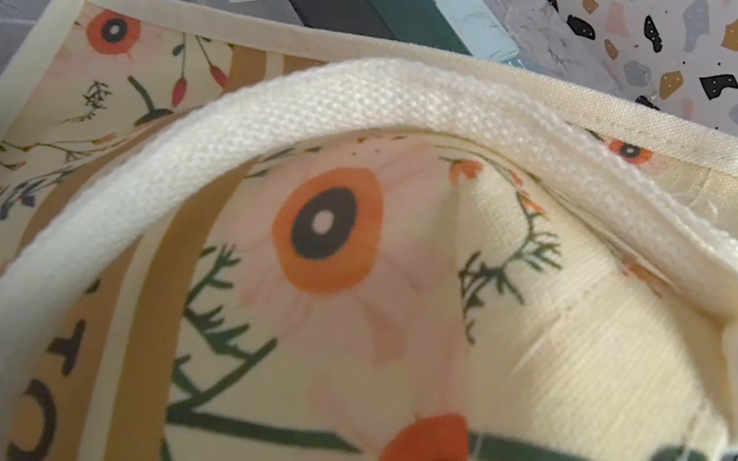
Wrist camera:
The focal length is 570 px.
Identify the one closer to the camera: point x=277, y=221 or point x=457, y=32. Point x=277, y=221 is in front.
closest to cam between point x=357, y=69 and point x=561, y=42? Point x=357, y=69 is closer to the camera.
If I'm looking through this camera, how far away is point x=567, y=47, in millimeters? It's roughly 672 mm from the lens.
Looking at this photo, what's the depth of point x=481, y=446, in millimeters? The camera is 87 mm from point x=481, y=446.
From this vantage point, how far off is point x=231, y=287, in millimeters? Estimated at 129 mm.
